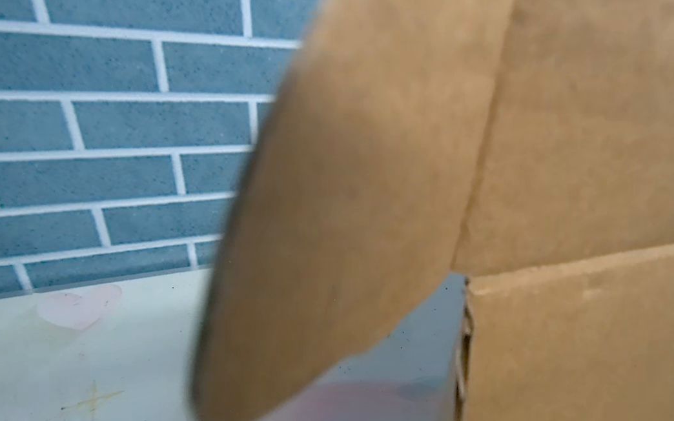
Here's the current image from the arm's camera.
1. between the surface at <625, 181> and the surface at <580, 375> which is further from camera
surface at <580, 375>
2. The surface at <140, 367>: less than 10 centimetres from camera? Reply YES or NO.
NO
3. What's the camera's distance to the surface at <53, 135>? Report lengths in cm. A rough figure will do. Digits only.
37
